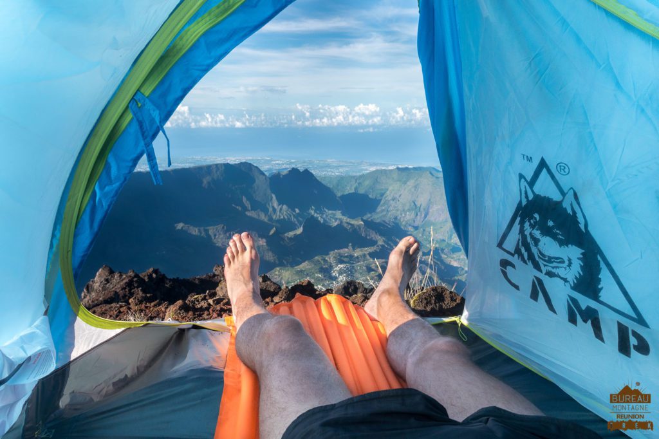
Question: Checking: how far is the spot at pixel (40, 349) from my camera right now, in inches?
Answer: 48.2 inches

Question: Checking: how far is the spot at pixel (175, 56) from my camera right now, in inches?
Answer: 54.7 inches

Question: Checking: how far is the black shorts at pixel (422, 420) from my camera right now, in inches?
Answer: 36.7 inches

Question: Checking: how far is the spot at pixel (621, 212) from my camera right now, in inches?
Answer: 42.1 inches

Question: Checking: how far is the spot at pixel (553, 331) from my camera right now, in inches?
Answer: 50.1 inches

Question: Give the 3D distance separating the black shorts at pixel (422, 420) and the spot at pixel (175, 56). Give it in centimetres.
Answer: 97.0 centimetres

